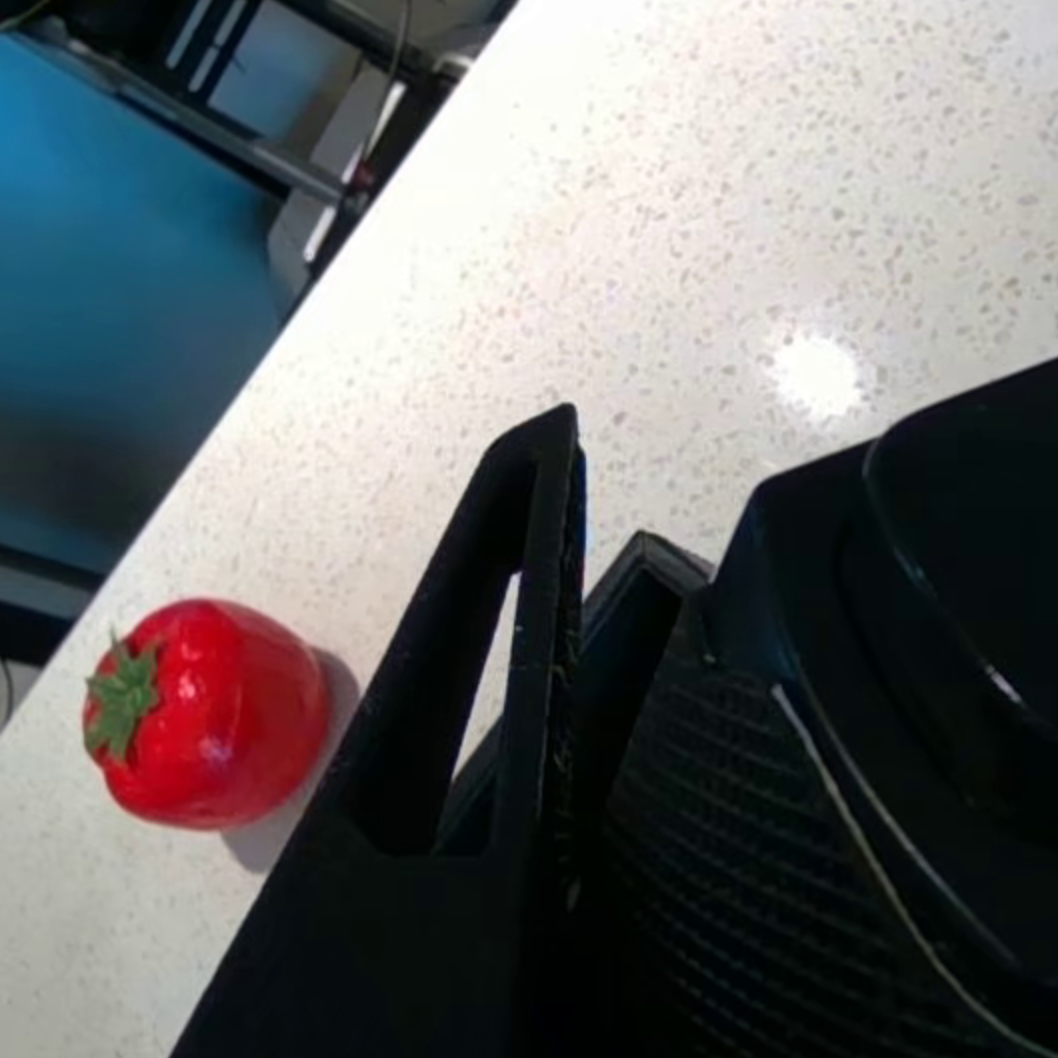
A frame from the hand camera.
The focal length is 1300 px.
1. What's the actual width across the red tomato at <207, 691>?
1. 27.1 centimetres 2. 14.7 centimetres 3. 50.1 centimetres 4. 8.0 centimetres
4. 8.0 centimetres
